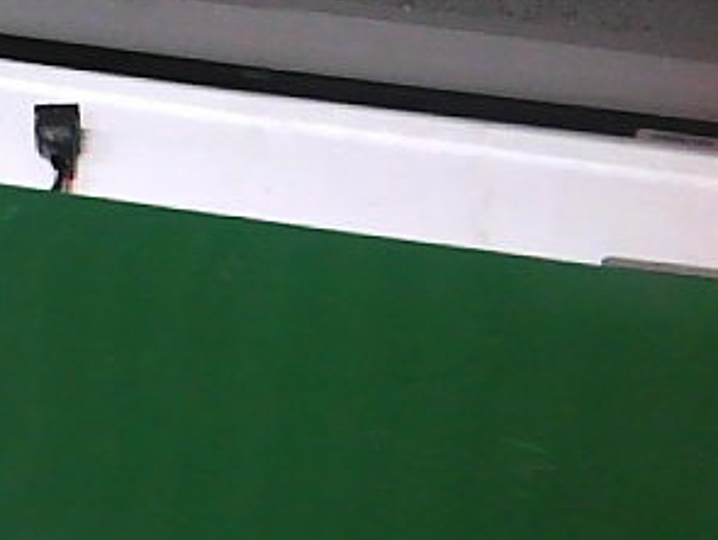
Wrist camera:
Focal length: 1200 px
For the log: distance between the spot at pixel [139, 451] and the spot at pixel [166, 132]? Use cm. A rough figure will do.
~26 cm

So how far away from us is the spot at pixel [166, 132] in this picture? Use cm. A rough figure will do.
~56 cm

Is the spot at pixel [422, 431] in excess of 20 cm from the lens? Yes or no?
yes

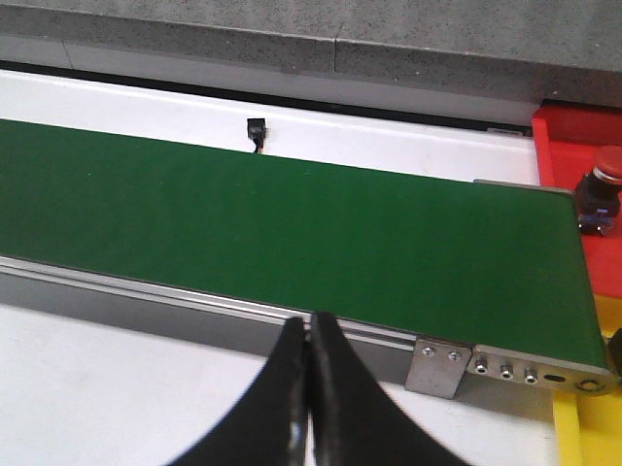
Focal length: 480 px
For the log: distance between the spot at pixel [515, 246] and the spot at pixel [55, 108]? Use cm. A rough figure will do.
~55 cm

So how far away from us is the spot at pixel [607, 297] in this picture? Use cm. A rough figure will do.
~35 cm

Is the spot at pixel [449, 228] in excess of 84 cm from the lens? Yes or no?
no

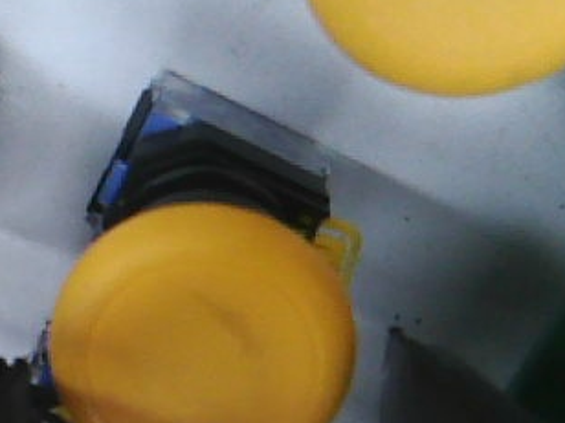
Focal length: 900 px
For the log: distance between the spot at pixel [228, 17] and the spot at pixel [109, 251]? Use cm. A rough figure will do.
~8 cm

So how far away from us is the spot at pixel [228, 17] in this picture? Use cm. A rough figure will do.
~17 cm

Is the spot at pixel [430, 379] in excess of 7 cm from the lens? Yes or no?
yes

